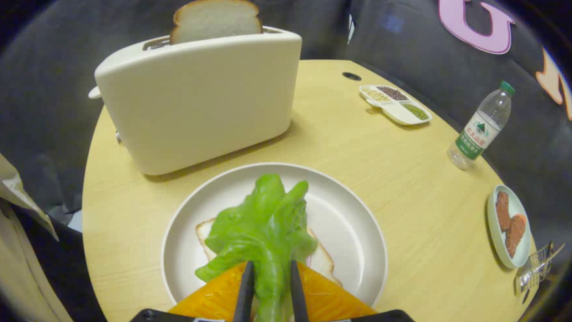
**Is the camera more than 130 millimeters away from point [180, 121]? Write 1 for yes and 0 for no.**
1

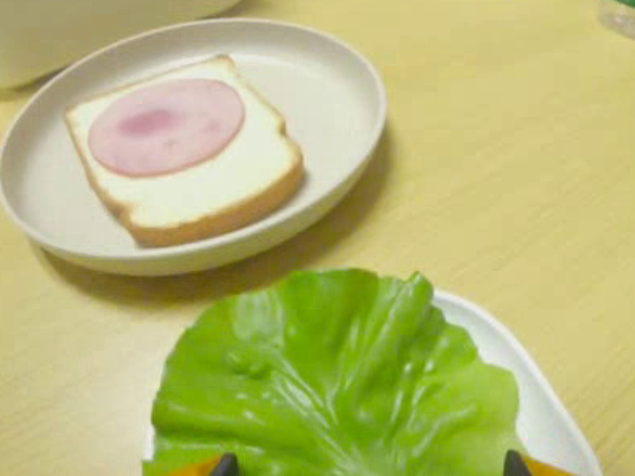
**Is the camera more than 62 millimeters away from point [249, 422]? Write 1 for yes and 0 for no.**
1

